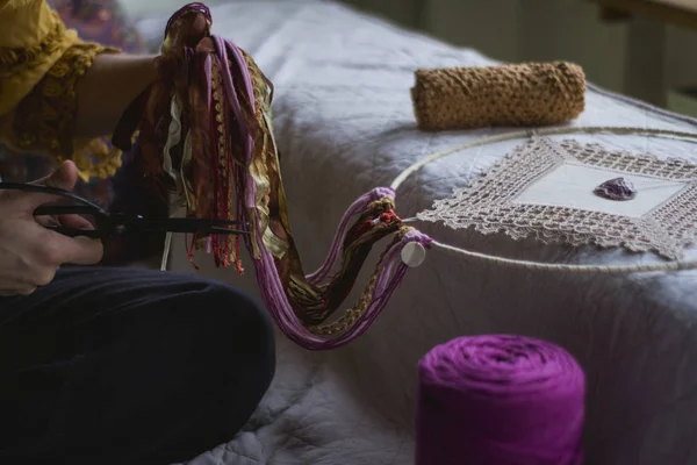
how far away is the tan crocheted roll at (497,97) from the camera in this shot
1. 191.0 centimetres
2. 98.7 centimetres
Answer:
1.
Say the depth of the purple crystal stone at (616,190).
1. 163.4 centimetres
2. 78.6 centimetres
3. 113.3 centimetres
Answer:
1.
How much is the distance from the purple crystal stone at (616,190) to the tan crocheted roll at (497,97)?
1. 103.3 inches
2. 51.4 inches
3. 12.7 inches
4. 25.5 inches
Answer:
3.
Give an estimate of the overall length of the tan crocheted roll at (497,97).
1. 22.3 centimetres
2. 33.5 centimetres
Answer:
1.
